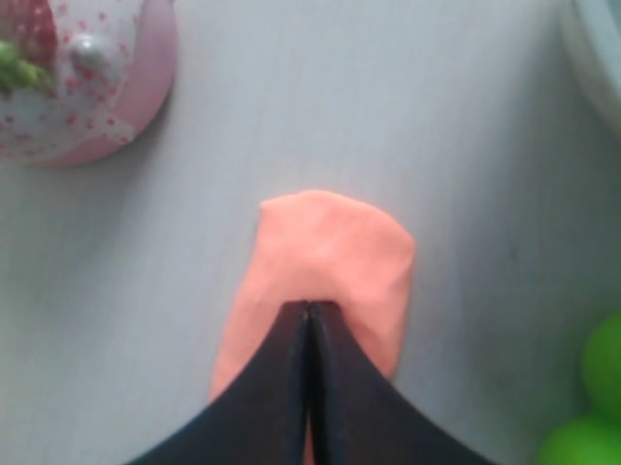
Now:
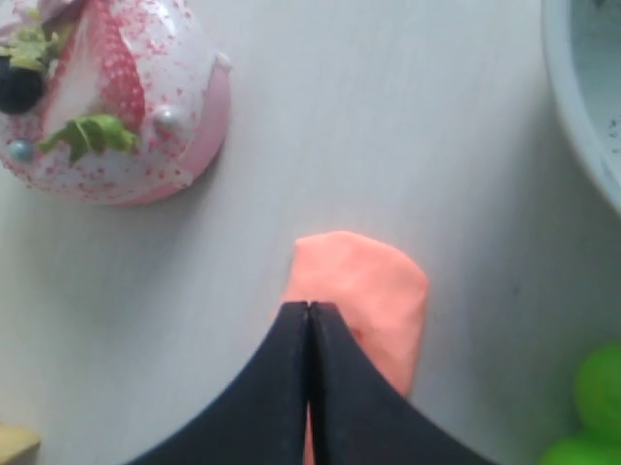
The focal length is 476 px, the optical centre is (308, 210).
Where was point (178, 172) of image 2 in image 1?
[111, 122]
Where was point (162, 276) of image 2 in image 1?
[107, 248]
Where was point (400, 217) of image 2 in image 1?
[381, 173]
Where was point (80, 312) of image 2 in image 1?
[13, 292]
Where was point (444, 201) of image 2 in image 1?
[432, 152]
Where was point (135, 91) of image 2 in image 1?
[38, 12]
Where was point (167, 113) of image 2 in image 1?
[86, 44]
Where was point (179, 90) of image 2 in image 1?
[102, 15]
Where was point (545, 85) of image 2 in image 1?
[549, 12]
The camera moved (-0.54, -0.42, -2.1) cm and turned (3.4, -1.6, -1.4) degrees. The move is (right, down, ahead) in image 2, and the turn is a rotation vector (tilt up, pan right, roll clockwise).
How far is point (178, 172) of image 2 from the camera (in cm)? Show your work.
Same point in image 1: (111, 122)
Lens distortion: small
Without the rotation = (111, 122) rotated by (-3.4, 1.6, 1.4) degrees = (130, 147)
Disparity in x = 130 − 178 = -48 px
Pixels from centre = 130 − 308 = -178 px
Depth = (focal length × move right − pixels from centre × move ahead) / disparity = (476 × (-0.54) − (-178) × (-2.1)) / (-48) = (-257.04 − 373.8) / (-48) = -630.84 / (-48) = 13.1 cm
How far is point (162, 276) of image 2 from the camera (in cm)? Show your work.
Same point in image 1: (107, 248)
Lens distortion: small
Without the rotation = (107, 248) rotated by (-3.4, 1.6, 1.4) degrees = (120, 271)
Disparity in x = 120 − 162 = -42 px
Pixels from centre = 120 − 308 = -188 px
Depth = (focal length × move right − pixels from centre × move ahead) / disparity = (476 × (-0.54) − (-188) × (-2.1)) / (-42) = (-257.04 − 394.8) / (-42) = -651.84 / (-42) = 15.5 cm
